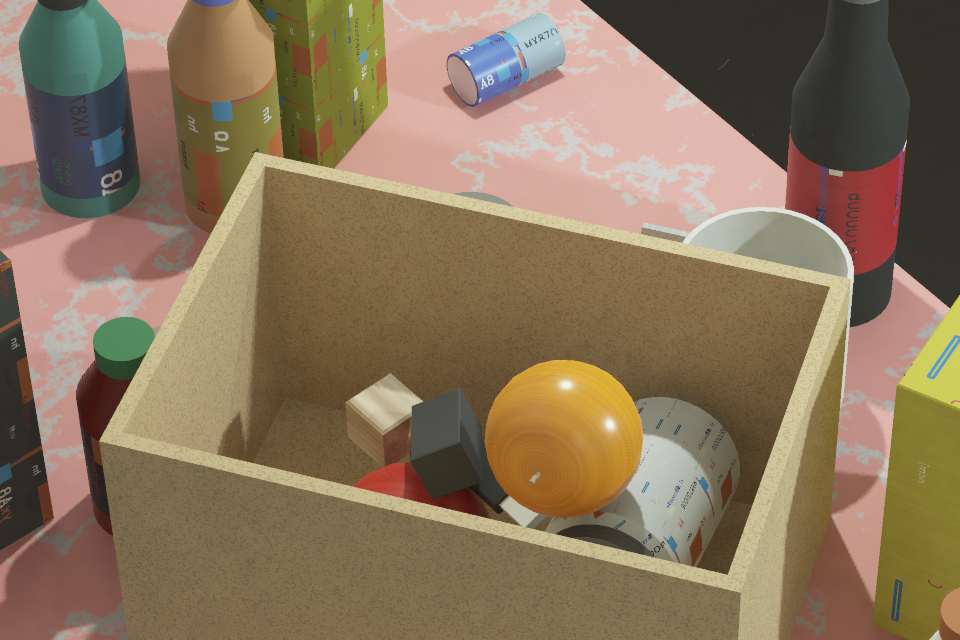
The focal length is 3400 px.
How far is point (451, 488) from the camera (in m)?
1.617
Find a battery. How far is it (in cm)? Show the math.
Pixel: (506, 59)
Edges: (452, 85), (559, 33)
Apparent span = √((559 - 452)² + (85 - 33)²) = 119 px
True span ≈ 6.8 cm
Depth = focal length × true span / apparent span = 3400 × 6.8 / 119 = 194.3 cm
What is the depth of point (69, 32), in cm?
179.8
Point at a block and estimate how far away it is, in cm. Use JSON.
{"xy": [446, 444], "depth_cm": 160.4}
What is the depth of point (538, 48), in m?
1.933
